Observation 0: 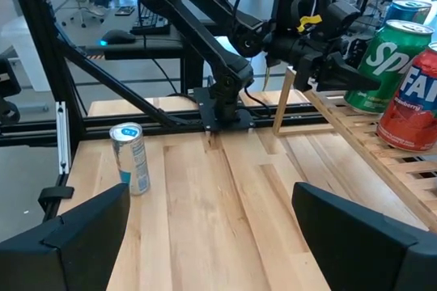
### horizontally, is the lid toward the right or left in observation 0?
Right.

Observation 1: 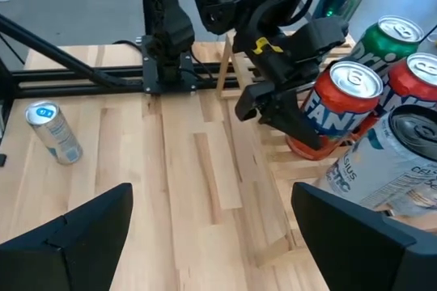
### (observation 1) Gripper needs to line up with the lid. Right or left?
Right.

